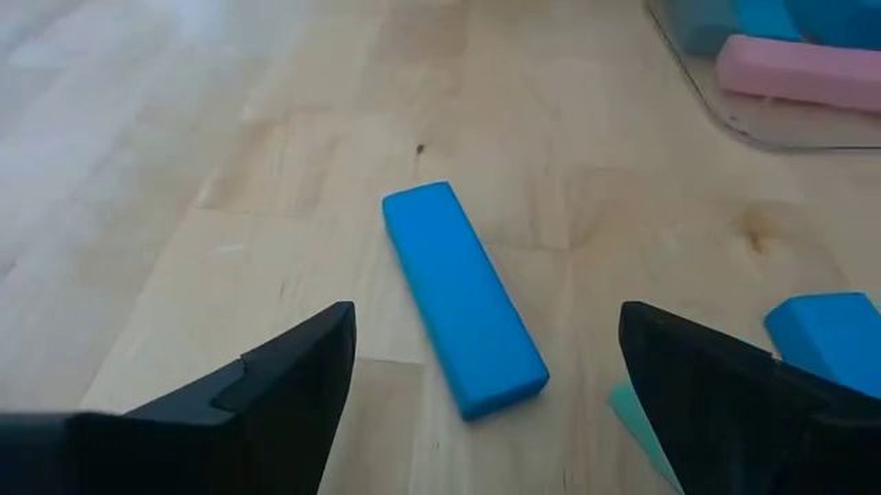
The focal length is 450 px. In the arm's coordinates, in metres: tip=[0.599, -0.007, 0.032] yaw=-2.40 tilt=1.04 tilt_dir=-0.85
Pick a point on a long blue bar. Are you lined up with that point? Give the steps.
Long blue bar: pixel (461, 297)
Going straight down, the gripper lands at: (480, 353)
Error right in the picture ≈ -0.005 m
Error up in the picture ≈ 0.017 m
Picture right, in the arm's axes = (cos(yaw), sin(yaw)) = (cos(-2.40), sin(-2.40)) = (-0.737, -0.675)
Picture up, in the arm's axes = (-sin(yaw), cos(yaw)) = (0.675, -0.737)
Move = error right × picture right + error up × picture up = -0.005 × (-0.737, -0.675) + 0.017 × (0.675, -0.737) = (0.015, -0.009) m
Goal = tip + move = (0.599, -0.007) + (0.015, -0.009) = (0.614, -0.016) m
Distance to move = √(0.015² + (-0.009)²) = 0.017 m
Lined up (within 0.02 m)? 0.017 < 0.02, so yes
